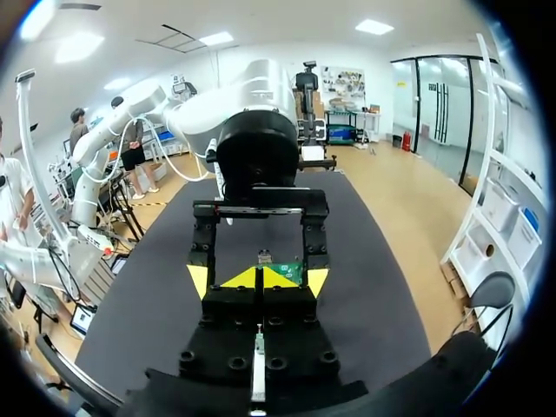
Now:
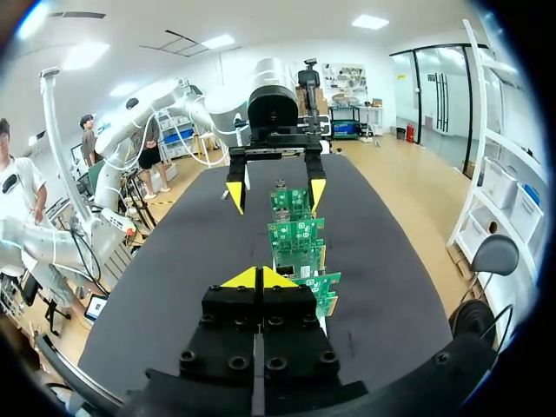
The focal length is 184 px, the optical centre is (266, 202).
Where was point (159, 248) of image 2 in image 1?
[133, 283]
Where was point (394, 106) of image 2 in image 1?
[392, 113]
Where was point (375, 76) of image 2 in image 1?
[374, 82]
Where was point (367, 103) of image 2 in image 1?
[364, 109]
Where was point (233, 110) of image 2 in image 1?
[211, 130]
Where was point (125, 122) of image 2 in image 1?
[102, 129]
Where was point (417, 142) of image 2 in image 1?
[413, 150]
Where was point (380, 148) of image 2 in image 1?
[375, 156]
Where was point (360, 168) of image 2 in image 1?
[355, 176]
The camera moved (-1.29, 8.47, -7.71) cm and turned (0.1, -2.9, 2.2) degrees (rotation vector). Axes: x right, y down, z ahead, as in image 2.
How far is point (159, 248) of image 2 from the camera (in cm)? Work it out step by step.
Same point in image 1: (133, 283)
Lens distortion: too large to triangulate
Depth by eye ≈ 41.9 cm
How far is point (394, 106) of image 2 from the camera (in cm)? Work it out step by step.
Same point in image 1: (392, 113)
Lens distortion: too large to triangulate
Depth by eye ≈ 333.0 cm
